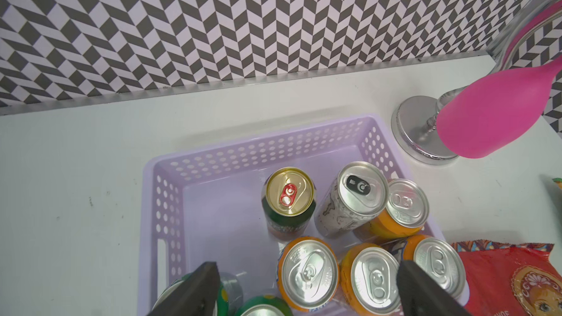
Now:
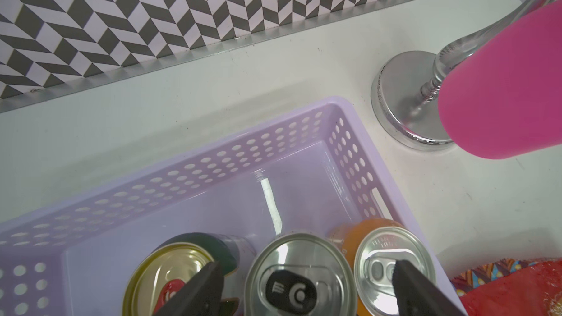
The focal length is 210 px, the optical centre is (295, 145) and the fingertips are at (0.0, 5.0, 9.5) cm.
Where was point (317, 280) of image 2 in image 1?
[370, 183]
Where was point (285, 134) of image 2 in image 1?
[336, 133]
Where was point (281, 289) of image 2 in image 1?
[354, 183]
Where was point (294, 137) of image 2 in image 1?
[341, 137]
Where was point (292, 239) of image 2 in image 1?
[357, 165]
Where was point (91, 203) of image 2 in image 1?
[215, 152]
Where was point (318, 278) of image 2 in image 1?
[371, 182]
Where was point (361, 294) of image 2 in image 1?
[388, 208]
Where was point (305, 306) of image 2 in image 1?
[364, 191]
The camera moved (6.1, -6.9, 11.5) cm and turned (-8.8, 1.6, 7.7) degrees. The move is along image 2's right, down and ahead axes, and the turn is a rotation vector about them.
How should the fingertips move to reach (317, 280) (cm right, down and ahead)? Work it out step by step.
Same point in image 1: (370, 183)
Lens distortion: small
Without the rotation = (370, 183) rotated by (8.8, -1.6, -7.7) degrees = (365, 141)
Disparity in y = 141 - 280 = -139 px
Pixels from centre = 141 - 145 = -4 px
Depth = (focal length × move down - pixels from centre × move ahead) / disparity = (210 × (-6.9) - (-4) × 11.5) / (-139) = (-1449 - (-46)) / (-139) = -1403 / (-139) = 10.1 cm
Right of the camera ≈ 1.0 cm
Down from the camera ≈ 6.1 cm
Offset = (right, down, depth) - fingertips = (1.0, 6.1, 10.1) - (0.0, 5.0, 9.5) = (1.0, 1.1, 0.6) cm
Between the fingers? maybe
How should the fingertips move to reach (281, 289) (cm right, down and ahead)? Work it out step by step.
Same point in image 1: (354, 183)
Lens distortion: small
Without the rotation = (354, 183) rotated by (8.8, -1.6, -7.7) degrees = (349, 143)
Disparity in y = 143 - 289 = -146 px
Pixels from centre = 143 - 145 = -2 px
Depth = (focal length × move down - pixels from centre × move ahead) / disparity = (210 × (-6.9) - (-2) × 11.5) / (-146) = (-1449 - (-23)) / (-146) = -1426 / (-146) = 9.8 cm
Right of the camera ≈ -0.7 cm
Down from the camera ≈ 6.3 cm
Offset = (right, down, depth) - fingertips = (-0.7, 6.3, 9.8) - (0.0, 5.0, 9.5) = (-0.7, 1.3, 0.3) cm
Between the fingers? maybe
